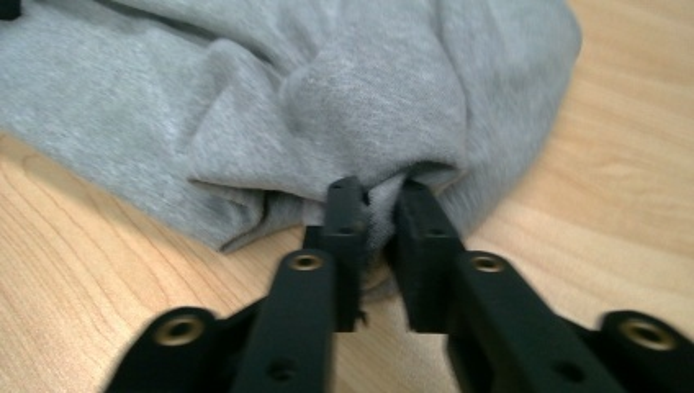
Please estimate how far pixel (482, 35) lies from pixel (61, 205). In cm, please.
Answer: 19.0 centimetres
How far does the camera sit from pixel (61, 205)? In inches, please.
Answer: 5.6 inches
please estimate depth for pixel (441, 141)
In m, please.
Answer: 0.102 metres
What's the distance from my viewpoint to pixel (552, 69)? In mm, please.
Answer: 170 millimetres
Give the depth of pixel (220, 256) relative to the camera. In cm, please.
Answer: 12.5 centimetres
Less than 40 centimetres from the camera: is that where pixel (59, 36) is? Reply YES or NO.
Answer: YES
